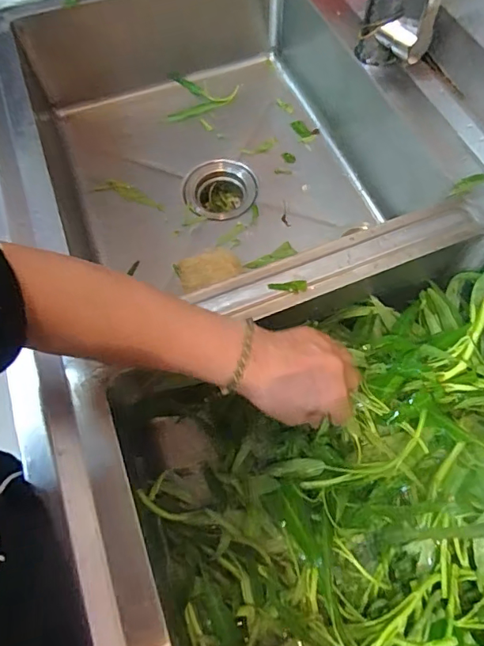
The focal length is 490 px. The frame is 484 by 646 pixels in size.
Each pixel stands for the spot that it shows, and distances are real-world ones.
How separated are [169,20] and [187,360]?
0.628 m

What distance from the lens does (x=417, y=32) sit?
519 millimetres

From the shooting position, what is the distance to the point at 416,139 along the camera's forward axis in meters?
0.622

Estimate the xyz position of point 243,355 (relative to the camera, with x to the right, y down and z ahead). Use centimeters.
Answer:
(0.3, 2.3, 40.0)

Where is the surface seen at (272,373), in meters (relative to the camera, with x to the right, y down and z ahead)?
(0.026, 0.038, 0.407)

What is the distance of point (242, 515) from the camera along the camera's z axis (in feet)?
1.542

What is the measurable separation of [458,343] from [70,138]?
25.37 inches

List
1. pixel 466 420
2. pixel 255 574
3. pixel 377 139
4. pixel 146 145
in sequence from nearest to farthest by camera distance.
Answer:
pixel 255 574 < pixel 466 420 < pixel 377 139 < pixel 146 145

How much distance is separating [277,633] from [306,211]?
51.2cm

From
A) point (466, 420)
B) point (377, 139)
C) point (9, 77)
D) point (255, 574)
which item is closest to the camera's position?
point (255, 574)

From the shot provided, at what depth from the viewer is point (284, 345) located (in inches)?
16.39

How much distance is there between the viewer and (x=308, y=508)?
464 millimetres

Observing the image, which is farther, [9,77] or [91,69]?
[91,69]

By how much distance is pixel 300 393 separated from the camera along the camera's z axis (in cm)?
41.4

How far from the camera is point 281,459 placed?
488mm

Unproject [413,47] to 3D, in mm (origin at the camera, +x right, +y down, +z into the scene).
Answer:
(206, -331, 537)

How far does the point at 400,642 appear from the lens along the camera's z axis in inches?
15.85

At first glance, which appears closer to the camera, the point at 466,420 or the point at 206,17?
the point at 466,420

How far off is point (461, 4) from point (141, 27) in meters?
0.473

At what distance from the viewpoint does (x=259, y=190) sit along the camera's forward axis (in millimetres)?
746

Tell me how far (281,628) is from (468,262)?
1.292 feet

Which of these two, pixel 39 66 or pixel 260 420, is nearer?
pixel 260 420

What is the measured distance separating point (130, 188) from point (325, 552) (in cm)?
55.4
